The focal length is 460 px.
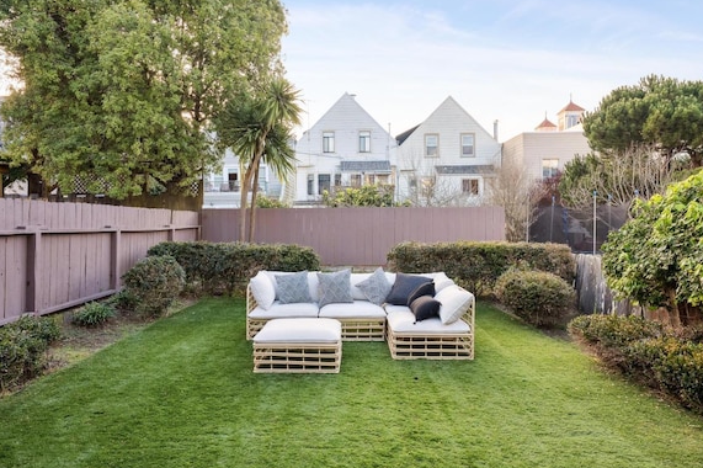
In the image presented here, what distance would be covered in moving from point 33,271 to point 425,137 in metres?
18.7

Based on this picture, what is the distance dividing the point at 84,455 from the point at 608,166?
54.3 ft

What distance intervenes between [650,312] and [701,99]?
13.1 m

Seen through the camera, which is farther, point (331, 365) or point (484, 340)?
point (484, 340)

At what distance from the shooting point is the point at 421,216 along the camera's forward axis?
12.6 meters

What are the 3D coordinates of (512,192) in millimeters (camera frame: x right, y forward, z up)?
(5576, 16053, 1425)

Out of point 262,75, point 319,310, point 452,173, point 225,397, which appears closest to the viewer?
point 225,397

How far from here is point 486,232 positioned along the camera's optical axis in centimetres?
1265

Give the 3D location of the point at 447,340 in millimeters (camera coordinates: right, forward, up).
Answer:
(1084, 5231, -1203)

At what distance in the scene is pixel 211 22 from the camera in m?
11.3

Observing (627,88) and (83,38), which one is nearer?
(83,38)

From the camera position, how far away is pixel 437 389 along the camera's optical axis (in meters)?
4.22

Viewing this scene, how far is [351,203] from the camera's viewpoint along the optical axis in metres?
14.7

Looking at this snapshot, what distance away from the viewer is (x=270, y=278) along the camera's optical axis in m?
6.33

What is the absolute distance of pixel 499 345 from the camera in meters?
5.83

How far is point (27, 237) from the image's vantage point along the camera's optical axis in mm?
5614

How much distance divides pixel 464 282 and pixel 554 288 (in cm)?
214

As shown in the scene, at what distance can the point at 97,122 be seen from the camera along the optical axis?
1090 cm

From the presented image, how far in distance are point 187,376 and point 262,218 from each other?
8.67 m

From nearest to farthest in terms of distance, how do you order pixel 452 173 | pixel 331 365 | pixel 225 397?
pixel 225 397, pixel 331 365, pixel 452 173

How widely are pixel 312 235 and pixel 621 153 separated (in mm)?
10808

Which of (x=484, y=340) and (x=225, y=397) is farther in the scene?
(x=484, y=340)

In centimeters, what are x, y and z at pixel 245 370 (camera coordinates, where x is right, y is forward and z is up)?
(-108, 470, -139)
